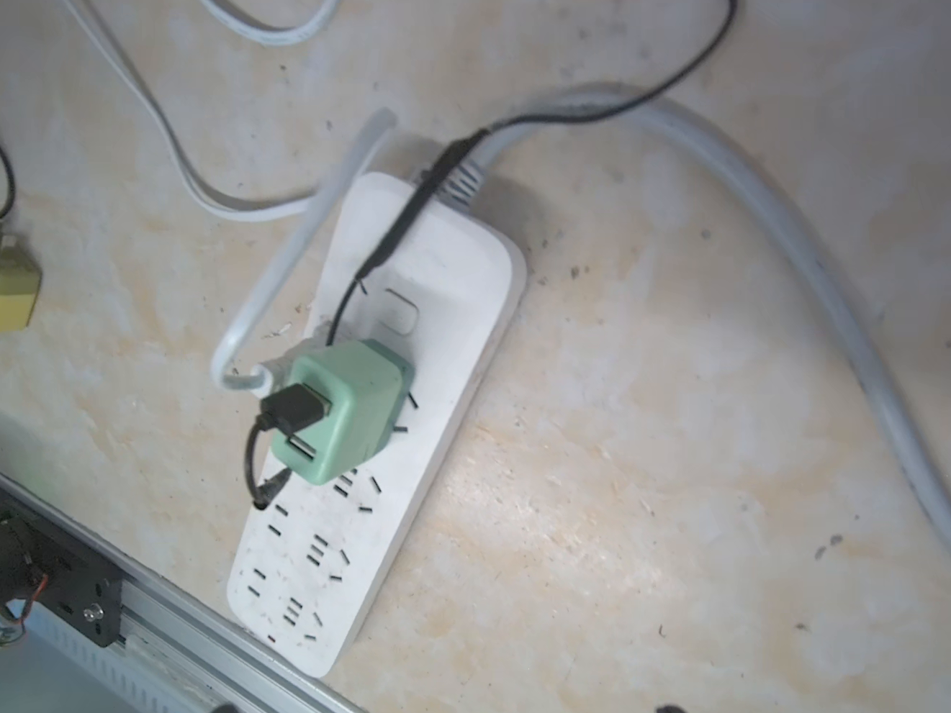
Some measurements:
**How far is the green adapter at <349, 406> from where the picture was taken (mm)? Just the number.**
155

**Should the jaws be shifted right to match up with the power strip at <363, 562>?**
No.

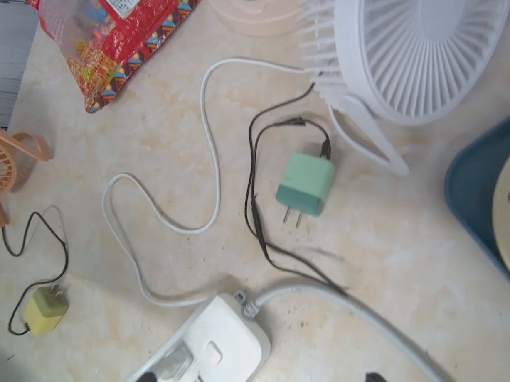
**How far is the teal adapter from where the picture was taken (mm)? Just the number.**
247

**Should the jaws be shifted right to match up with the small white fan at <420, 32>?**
Yes.

